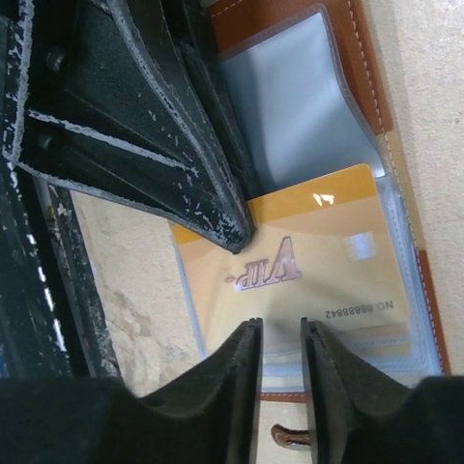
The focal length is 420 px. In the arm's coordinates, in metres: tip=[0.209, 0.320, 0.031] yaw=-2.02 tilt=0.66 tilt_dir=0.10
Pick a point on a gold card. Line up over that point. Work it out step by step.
Gold card: at (314, 271)
Going straight down, the gripper lands at: (299, 322)
Offset right in the image ≈ 0.006 m
Offset up in the image ≈ 0.022 m
Image right, in the arm's axes = (cos(yaw), sin(yaw)) = (cos(-2.02), sin(-2.02)) = (-0.434, -0.901)
Image up, in the arm's axes = (-sin(yaw), cos(yaw)) = (0.901, -0.434)
Move = offset right × image right + offset up × image up = 0.006 × (-0.434, -0.901) + 0.022 × (0.901, -0.434) = (0.017, -0.015) m
New position = tip + move = (0.209, 0.320) + (0.017, -0.015) = (0.226, 0.305) m
Length of the move = √(0.017² + (-0.015)²) = 0.023 m
Lined up before the move (within 0.02 m)? 0.023 ≥ 0.02, so no
